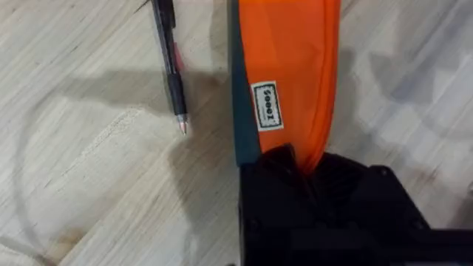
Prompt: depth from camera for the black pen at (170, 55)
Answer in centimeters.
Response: 22.1 cm

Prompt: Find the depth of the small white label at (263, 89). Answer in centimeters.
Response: 19.2 cm

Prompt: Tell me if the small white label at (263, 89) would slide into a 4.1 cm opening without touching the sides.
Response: Yep

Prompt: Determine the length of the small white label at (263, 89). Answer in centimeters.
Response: 3.4 cm

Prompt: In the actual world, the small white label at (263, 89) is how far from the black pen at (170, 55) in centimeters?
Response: 8.5 cm

